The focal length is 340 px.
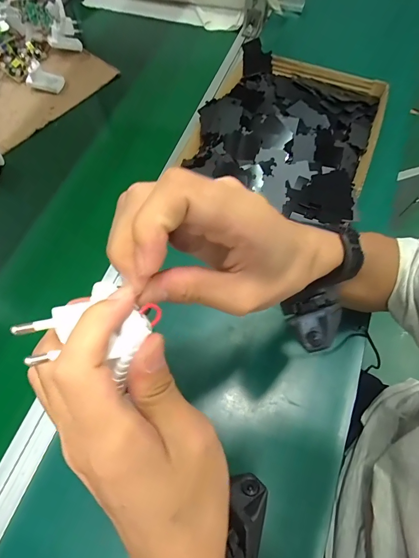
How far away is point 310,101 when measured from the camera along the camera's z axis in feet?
1.769

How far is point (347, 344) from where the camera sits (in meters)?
0.413

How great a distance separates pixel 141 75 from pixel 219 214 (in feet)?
3.209

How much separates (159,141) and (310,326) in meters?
1.079

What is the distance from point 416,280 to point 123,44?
888 millimetres

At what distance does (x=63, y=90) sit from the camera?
0.638 metres

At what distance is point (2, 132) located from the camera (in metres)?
0.585

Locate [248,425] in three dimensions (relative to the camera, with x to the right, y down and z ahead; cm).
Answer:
(4.4, 16.5, 38.1)

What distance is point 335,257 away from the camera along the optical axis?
0.753ft

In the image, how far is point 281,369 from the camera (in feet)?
1.311

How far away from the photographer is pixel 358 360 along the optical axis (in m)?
0.410

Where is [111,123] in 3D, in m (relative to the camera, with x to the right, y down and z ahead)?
(-0.322, -0.510, 1.121)

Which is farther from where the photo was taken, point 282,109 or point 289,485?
point 282,109

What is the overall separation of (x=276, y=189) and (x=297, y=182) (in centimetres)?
3.2

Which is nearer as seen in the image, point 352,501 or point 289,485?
point 289,485

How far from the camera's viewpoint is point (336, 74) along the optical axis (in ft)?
1.944

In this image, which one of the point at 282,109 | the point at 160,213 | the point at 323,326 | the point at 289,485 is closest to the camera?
the point at 160,213

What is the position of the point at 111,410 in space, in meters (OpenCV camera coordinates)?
(-0.036, 0.049, 0.125)

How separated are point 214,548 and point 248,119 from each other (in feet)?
1.679

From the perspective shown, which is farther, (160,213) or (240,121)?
(240,121)

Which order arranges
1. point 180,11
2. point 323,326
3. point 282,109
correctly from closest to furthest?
1. point 323,326
2. point 282,109
3. point 180,11

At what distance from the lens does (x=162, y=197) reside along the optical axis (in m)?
0.130

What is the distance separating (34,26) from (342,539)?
3.235ft
